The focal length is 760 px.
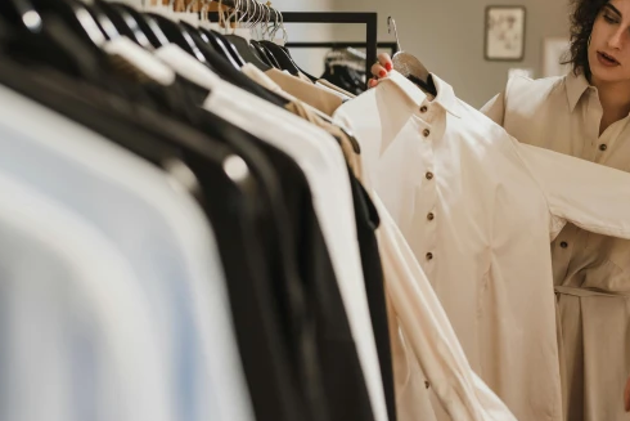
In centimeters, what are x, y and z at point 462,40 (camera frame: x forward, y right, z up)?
(362, 71, 82)

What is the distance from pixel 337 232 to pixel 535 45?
3.29m

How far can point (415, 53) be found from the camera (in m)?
3.66

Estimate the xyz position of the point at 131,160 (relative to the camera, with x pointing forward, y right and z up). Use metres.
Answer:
(0.37, -0.09, 0.02)

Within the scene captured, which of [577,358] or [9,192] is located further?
[577,358]

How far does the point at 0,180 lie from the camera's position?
1.13 ft

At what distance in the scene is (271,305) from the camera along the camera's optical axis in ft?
1.39

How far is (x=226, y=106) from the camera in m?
0.56

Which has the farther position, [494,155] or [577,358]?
[577,358]

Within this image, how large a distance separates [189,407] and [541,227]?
755 mm

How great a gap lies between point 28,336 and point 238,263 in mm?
110

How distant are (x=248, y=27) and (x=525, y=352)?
624mm

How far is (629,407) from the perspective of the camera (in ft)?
3.08

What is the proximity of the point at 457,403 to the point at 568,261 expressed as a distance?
61cm

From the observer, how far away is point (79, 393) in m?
0.33

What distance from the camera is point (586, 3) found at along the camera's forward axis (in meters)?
1.36

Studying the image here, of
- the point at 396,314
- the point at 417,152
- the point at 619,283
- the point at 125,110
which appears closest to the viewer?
the point at 125,110

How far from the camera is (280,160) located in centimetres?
50

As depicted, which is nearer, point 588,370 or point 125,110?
point 125,110

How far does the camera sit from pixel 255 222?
0.42m

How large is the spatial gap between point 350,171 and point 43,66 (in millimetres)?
249

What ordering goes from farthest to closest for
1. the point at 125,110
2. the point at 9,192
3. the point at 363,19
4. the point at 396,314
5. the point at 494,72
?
1. the point at 494,72
2. the point at 363,19
3. the point at 396,314
4. the point at 125,110
5. the point at 9,192

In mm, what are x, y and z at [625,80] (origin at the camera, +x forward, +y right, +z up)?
(1294, 546, 228)
